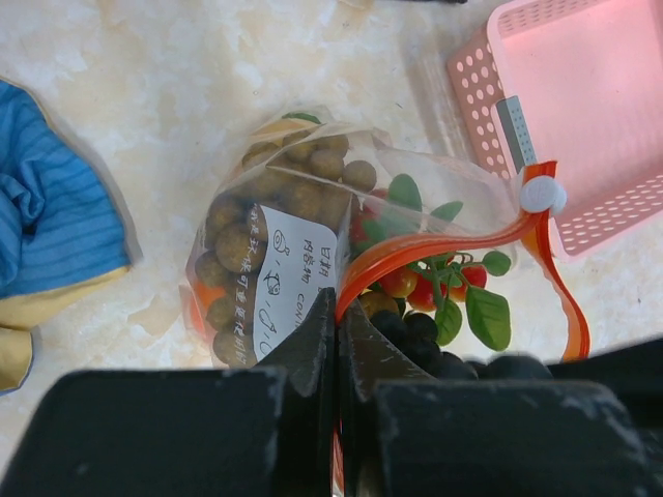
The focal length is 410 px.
From this vantage point, how far off is point [137, 187]? Report lengths in millimeters. No need to be exact. Tell me briefly.
Point [137, 187] sits 315 millimetres from the camera.
What is the distance between point [137, 187] and point [130, 181], measured point to point? Report lengths in millimeters. No need to be exact. Tell me briefly.
A straight line from point [137, 187] to point [130, 181] would be 7 millimetres long.
Depth estimate for point [178, 290], please. Report lengths in millimeters. No need to be exact. Tell me briefly.
Looking through the camera, point [178, 290] is about 330 millimetres away.
What's the distance to point [164, 363] from the camera position? Report lengths in millimeters. No need to be exact. Tell me briefly.
The distance between the lens and point [164, 363] is 332 millimetres.
I want to know how far point [367, 56] is from the camera. Report lengths in millimeters. No need to be exact. Tell me briefly.
Measured from the camera, point [367, 56] is 356 millimetres away.
At what distance from the camera does point [626, 252] appear? Report lengths in millimeters. No need to be exact. Tell me briefly.
From where the picture was taken, point [626, 252] is about 453 millimetres away.
How far is it from point [164, 363] over to point [626, 252]? Report lengths in millimeters. No need to be exact. Tell me briefly.
Between point [164, 363] and point [626, 252], the distance is 493 millimetres.
Where along the depth axis is point [130, 181], counting from the camera? Report lengths in millimeters. No need to be exact. Tell me briefly.
Point [130, 181] is at a depth of 313 millimetres.
